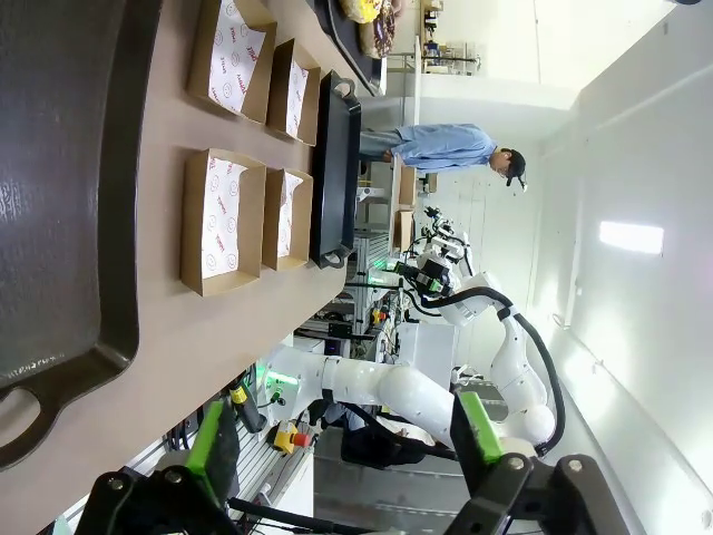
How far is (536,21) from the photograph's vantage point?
12.254ft

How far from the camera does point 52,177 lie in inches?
8.15

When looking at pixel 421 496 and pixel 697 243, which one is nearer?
pixel 697 243

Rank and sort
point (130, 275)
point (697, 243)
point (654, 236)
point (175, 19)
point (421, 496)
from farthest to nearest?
point (421, 496) → point (654, 236) → point (697, 243) → point (175, 19) → point (130, 275)

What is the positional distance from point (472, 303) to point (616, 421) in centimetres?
258.6

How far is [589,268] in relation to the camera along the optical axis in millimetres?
3416

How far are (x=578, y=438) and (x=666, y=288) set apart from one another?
184.0cm

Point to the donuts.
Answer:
(372,12)

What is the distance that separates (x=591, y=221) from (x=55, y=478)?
410.5 cm

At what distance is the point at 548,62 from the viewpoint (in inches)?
150.88

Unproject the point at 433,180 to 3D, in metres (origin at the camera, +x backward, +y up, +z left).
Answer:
(-4.860, 1.153, -0.970)

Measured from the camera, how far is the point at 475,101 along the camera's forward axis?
394.7cm

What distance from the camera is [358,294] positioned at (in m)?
2.536

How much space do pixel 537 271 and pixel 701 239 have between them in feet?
10.379

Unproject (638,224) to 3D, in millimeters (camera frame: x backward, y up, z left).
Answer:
(-2499, 364, -2128)

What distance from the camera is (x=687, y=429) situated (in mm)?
1608

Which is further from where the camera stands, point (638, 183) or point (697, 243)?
point (638, 183)

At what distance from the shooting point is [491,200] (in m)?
4.776
